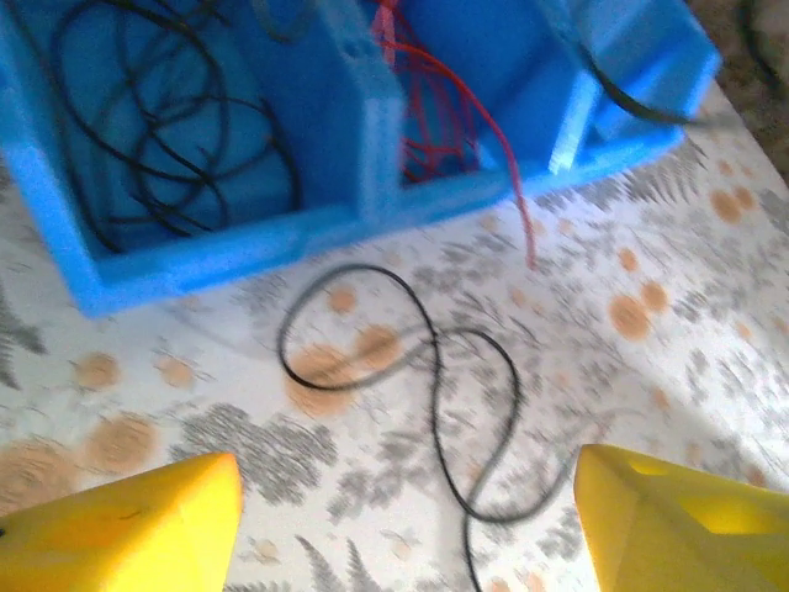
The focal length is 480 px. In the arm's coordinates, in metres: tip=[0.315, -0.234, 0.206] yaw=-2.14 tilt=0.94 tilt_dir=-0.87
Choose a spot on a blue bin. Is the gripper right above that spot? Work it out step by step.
Blue bin: at (247, 253)
Where the gripper would land: (277, 500)
Offset right in the image ~ -0.032 m
Offset up in the image ~ 0.114 m
Image right, in the arm's axes = (cos(yaw), sin(yaw)) = (cos(-2.14), sin(-2.14)) = (-0.539, -0.842)
Image up, in the arm's axes = (-sin(yaw), cos(yaw)) = (0.842, -0.539)
Move = offset right * image right + offset up * image up = -0.032 * (-0.539, -0.842) + 0.114 * (0.842, -0.539) = (0.113, -0.035) m
Target = tip + move = (0.315, -0.234) + (0.113, -0.035) = (0.428, -0.269) m
Distance to move = sqrt(0.113**2 + (-0.035)**2) = 0.118 m
Lined up (within 0.02 m)? 0.118 >= 0.02, so no
